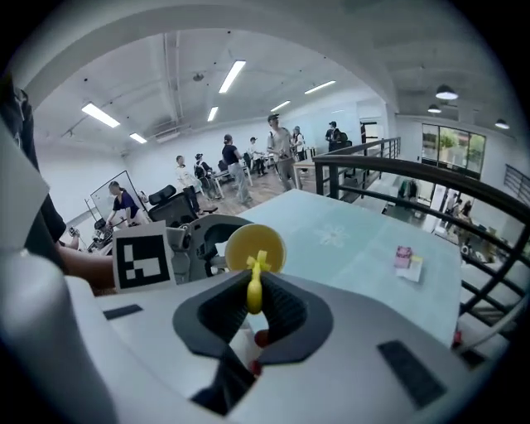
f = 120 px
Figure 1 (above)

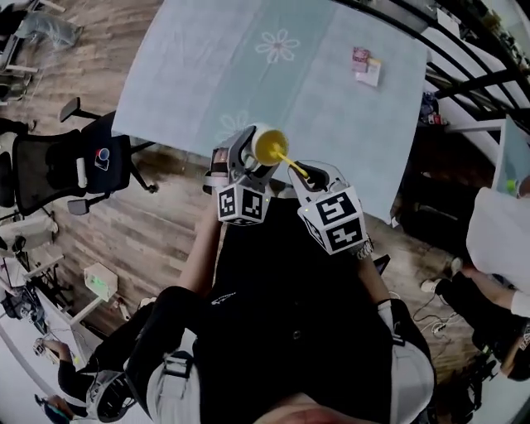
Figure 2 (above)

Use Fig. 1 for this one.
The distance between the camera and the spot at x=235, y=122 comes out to 494 cm.
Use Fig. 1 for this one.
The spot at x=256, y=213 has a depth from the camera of 89 cm.
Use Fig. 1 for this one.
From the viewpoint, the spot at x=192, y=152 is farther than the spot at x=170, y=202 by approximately 338 cm.
